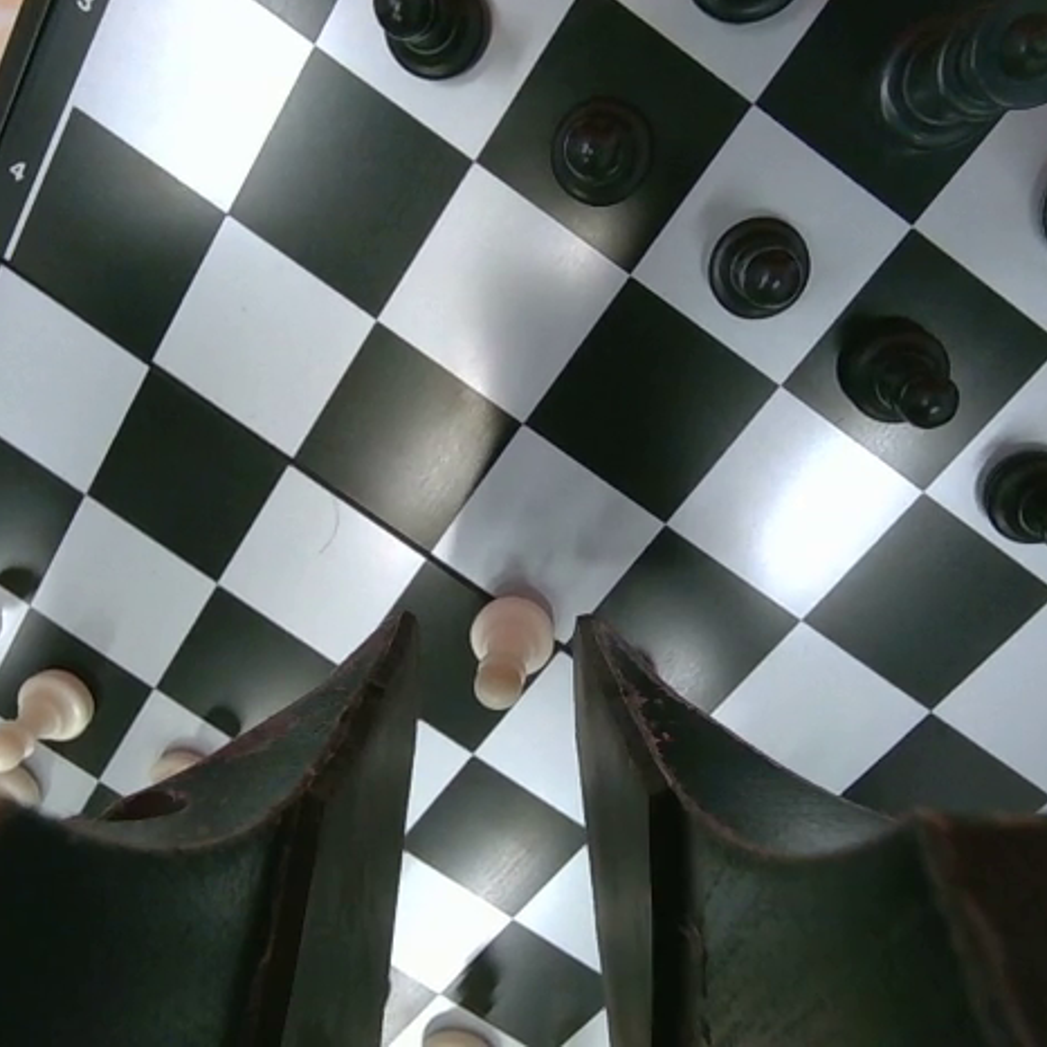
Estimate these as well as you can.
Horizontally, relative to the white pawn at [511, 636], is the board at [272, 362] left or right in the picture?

Left.

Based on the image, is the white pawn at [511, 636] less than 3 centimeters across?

Yes.

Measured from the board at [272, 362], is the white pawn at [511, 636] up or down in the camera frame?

Down.

